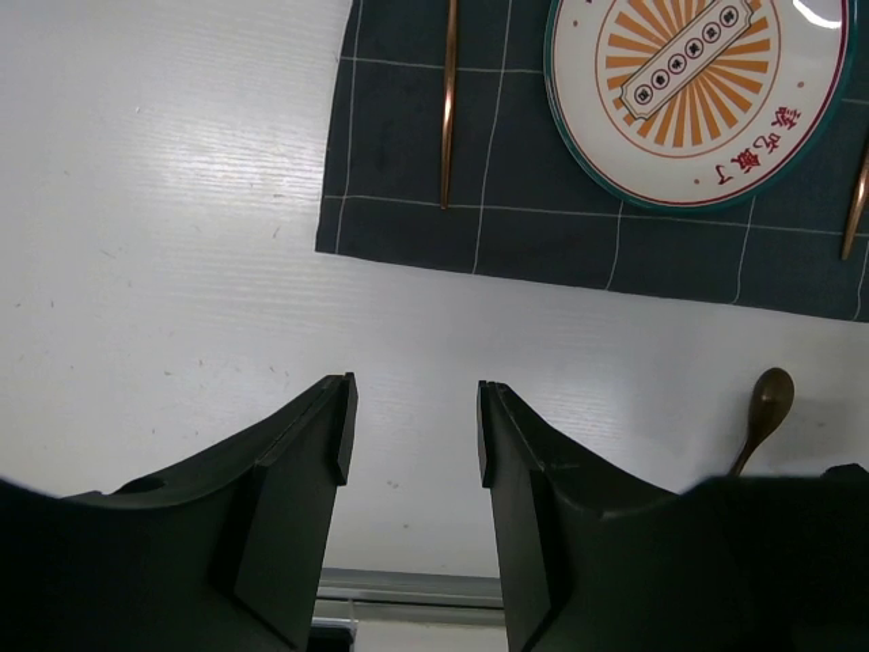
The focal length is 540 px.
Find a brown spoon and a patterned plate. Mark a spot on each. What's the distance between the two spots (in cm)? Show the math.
Brown spoon: pixel (770, 404), depth ≈ 41.3 cm
Patterned plate: pixel (686, 101), depth ≈ 35.5 cm
Difference across the image ≈ 23.1 cm
Depth difference = 41.3 - 35.5 = 5.8 cm
Straight-line distance = √(difference across the image² + depth difference²) = √(23.1² + 5.8²) = 23.8 cm
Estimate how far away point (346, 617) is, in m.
0.45
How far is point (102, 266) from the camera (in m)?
0.37
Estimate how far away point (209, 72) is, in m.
0.34
